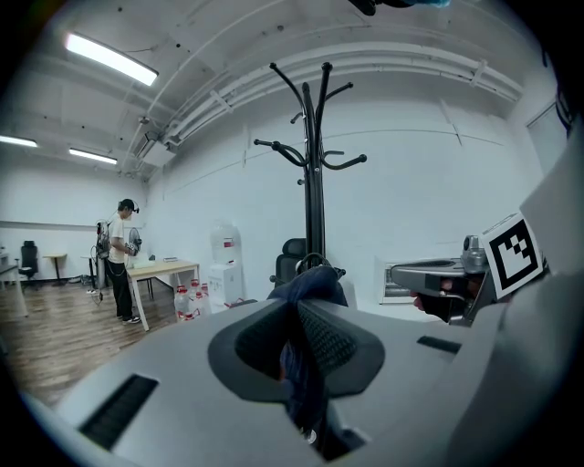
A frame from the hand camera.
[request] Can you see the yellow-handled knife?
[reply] No.
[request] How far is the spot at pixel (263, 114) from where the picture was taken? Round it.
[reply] About 163 centimetres.
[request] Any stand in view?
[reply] Yes.
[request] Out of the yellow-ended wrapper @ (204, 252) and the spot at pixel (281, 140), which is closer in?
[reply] Not found.
